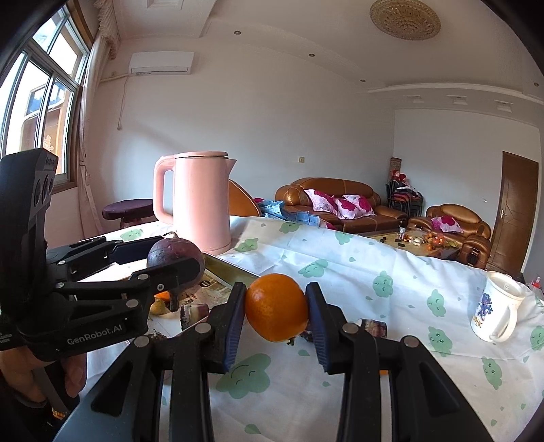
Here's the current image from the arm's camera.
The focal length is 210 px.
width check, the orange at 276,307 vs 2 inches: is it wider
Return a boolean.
False
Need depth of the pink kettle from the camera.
16.9 inches.
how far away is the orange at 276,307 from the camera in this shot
4.0 inches.
